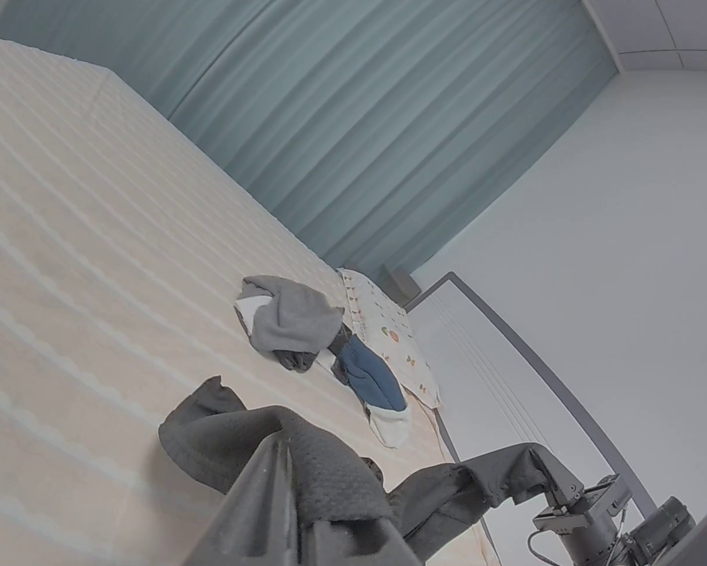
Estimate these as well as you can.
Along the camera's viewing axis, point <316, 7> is 120.9 cm out.
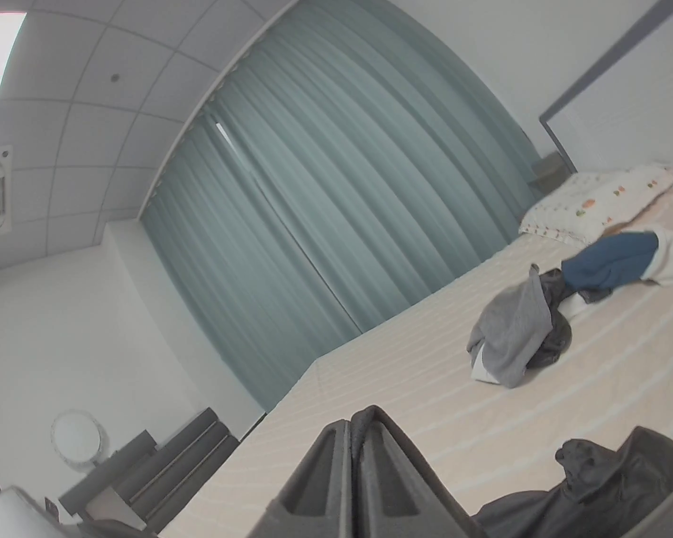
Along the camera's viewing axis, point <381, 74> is 142.4 cm out.
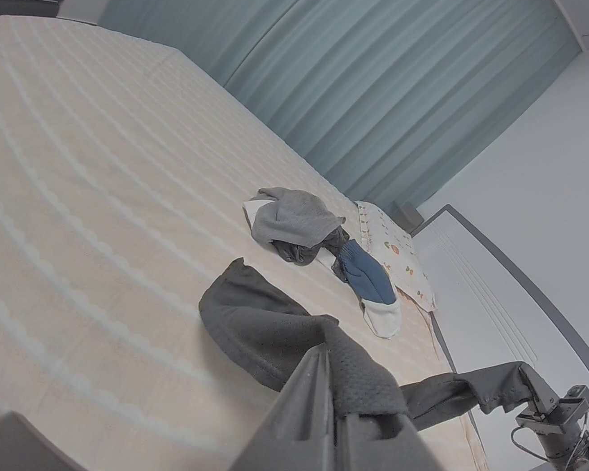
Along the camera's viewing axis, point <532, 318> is 50.4 cm out.
